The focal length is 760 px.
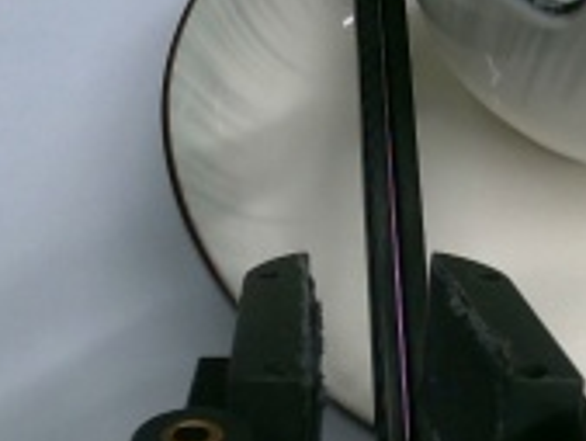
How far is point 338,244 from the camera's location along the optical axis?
172mm

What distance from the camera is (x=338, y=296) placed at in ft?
0.538

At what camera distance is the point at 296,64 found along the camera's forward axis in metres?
0.195

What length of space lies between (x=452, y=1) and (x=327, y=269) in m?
0.061

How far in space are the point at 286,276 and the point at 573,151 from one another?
9.0cm

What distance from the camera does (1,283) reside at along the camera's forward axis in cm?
17.0

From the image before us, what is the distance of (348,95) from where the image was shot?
7.77 inches

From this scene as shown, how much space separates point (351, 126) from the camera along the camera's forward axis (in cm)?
19.2

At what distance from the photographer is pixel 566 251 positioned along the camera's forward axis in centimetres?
17.6

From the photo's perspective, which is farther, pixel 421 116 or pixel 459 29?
pixel 421 116

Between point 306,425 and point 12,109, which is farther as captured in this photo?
point 12,109

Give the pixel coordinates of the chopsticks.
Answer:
(390, 116)

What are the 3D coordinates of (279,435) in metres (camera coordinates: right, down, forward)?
(-0.001, 0.021, 0.071)

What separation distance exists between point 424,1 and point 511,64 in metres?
0.025

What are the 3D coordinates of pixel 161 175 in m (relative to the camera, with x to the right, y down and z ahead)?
(-0.032, -0.011, 0.187)

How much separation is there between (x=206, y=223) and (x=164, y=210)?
0.037 metres

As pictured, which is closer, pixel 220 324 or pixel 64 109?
pixel 220 324

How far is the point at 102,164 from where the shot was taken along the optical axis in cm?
18.8
